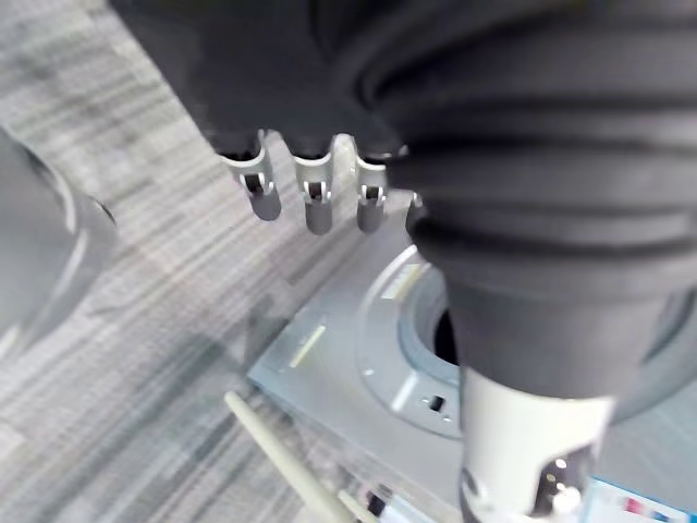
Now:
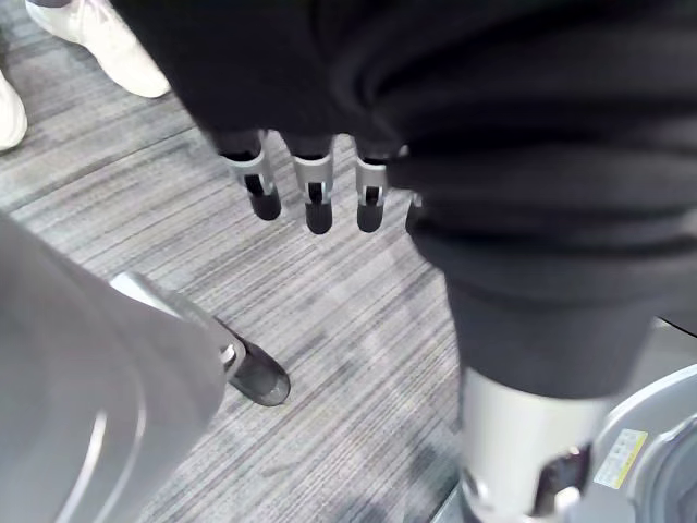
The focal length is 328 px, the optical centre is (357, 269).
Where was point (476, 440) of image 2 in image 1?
on the gripper
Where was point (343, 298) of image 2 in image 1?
[175, 147]
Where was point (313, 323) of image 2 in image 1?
[137, 169]
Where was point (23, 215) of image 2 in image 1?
out of view
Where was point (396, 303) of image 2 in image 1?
hidden
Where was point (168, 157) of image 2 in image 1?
out of view
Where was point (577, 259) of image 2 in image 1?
on the gripper
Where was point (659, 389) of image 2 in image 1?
hidden
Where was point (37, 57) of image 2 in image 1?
out of view
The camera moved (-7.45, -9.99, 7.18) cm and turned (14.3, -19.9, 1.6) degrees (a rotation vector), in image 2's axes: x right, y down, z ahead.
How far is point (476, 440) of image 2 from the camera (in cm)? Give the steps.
Same point in image 1: it moves with the camera, so can't triangulate
Depth ≈ 7.1 cm
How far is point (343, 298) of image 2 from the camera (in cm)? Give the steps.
Same point in image 1: (175, 147)
Lens distortion: small
Corrected for the turn = (175, 147) rotated by (-14.3, 19.9, -1.6) degrees = (308, 246)
Shift in y = 246 - 298 = -52 px
Pixels from centre = 246 - 269 = -23 px
Depth = (focal length · move down - pixels from centre · move ahead) / shift = (328 · (-9.99) - (-23) · 7.18) / (-52) = (-3276.72 - (-165.14)) / (-52) = -3111.58 / (-52) = 59.8 cm
